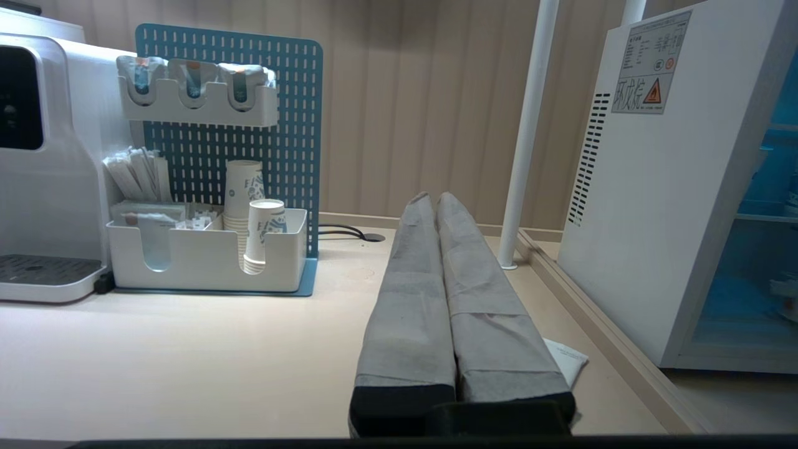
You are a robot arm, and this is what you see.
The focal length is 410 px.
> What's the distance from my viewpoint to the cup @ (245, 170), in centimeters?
65.7 cm
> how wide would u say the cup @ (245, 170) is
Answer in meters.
0.058 m
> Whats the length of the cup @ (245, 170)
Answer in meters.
0.095 m
